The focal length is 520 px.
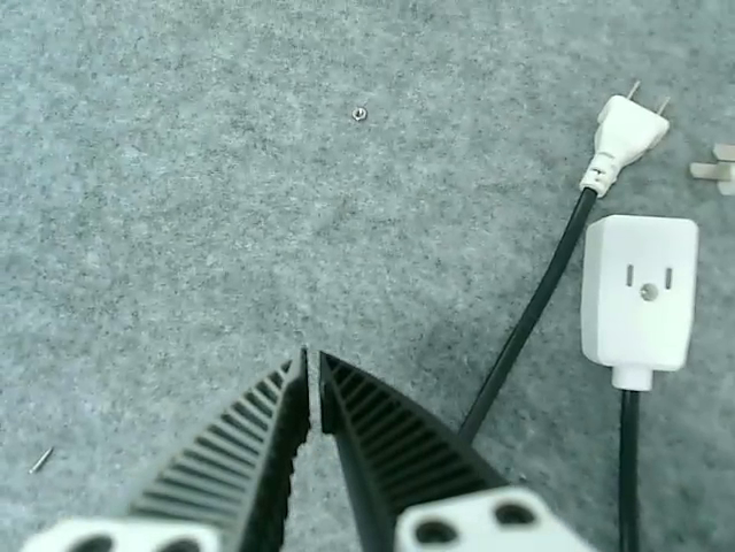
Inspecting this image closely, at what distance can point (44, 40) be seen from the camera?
22.5cm

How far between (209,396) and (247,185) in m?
0.081

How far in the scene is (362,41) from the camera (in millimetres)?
218

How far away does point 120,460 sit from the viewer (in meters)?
0.181

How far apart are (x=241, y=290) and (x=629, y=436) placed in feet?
0.475

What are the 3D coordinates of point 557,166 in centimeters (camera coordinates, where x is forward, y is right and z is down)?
(20.1, 7.4, -4.3)

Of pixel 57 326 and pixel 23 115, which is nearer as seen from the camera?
pixel 57 326

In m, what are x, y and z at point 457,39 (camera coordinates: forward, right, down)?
(0.216, 0.038, -0.098)

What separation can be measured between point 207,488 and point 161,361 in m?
0.117

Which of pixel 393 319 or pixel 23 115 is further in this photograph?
pixel 23 115

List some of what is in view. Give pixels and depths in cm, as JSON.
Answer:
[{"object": "grey carpet", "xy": [231, 207], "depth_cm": 20.2}, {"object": "white socket", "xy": [640, 289], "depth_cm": 16.6}, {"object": "white plug", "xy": [626, 128], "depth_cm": 19.0}]

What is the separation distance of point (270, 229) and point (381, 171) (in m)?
0.049

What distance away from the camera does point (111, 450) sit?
182 mm

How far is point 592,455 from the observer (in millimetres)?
176

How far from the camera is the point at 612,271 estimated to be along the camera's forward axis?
0.548 feet

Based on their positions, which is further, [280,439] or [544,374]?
[544,374]

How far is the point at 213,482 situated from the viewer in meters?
0.084

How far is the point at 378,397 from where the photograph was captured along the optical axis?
0.108 m
